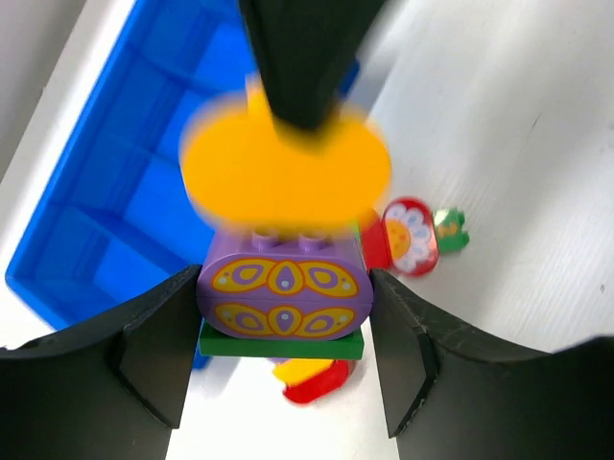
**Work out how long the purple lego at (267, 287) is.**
6.0 centimetres

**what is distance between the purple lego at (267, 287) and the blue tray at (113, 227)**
30.3 centimetres

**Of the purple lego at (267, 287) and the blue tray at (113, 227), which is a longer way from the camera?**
the blue tray

